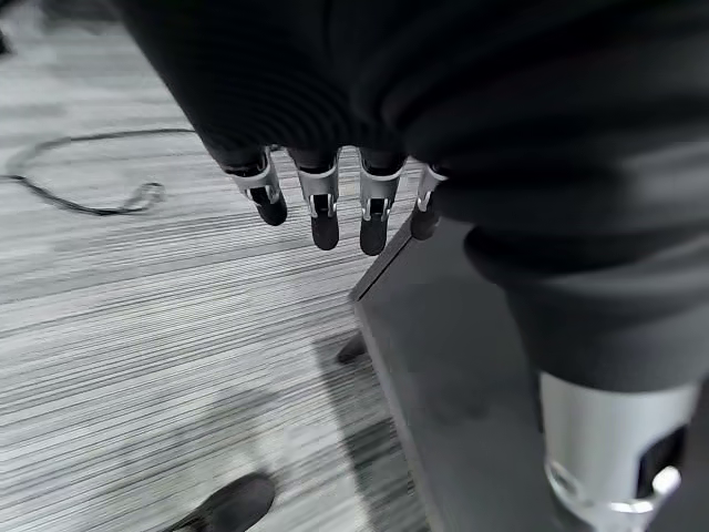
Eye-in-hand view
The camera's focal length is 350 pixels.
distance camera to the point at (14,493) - 43.4cm.
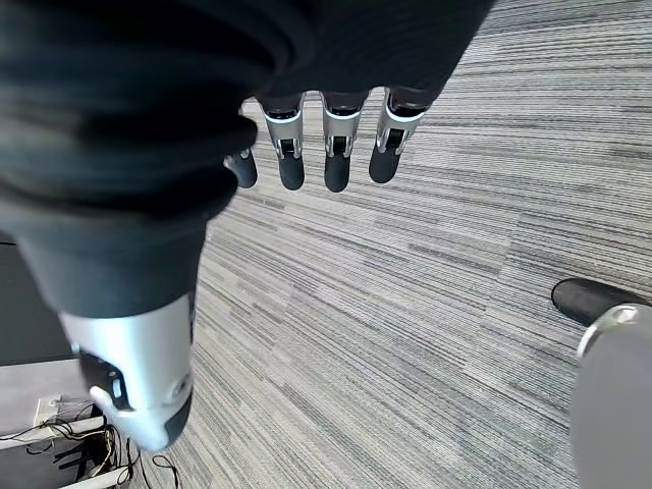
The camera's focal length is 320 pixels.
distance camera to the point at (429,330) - 64.1cm.
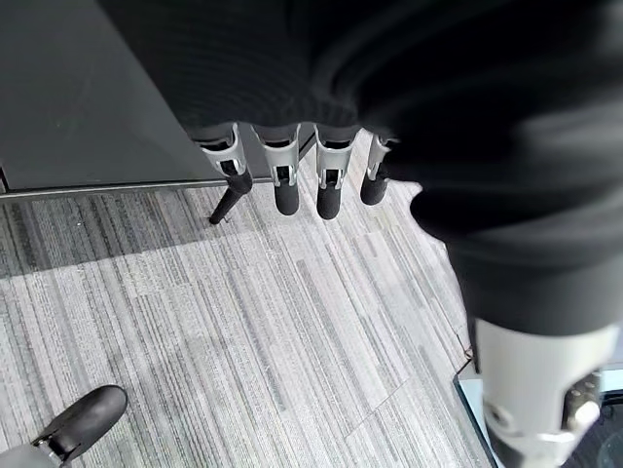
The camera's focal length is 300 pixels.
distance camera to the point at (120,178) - 38.5cm.
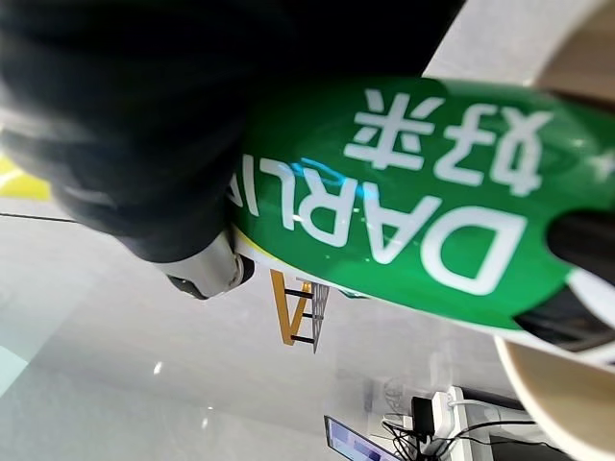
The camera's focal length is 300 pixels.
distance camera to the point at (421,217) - 7.9cm.
